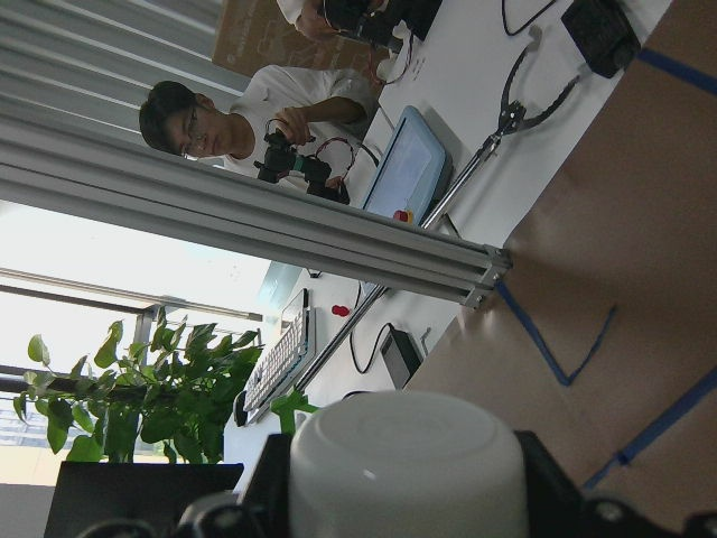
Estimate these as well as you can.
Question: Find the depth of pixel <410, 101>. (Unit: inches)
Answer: 40in.

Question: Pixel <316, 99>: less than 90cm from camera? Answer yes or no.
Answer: No.

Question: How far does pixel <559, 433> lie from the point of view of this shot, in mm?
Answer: 446mm.

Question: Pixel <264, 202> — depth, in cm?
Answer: 43cm.

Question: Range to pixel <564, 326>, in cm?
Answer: 46cm.

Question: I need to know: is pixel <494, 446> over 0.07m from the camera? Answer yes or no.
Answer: Yes.

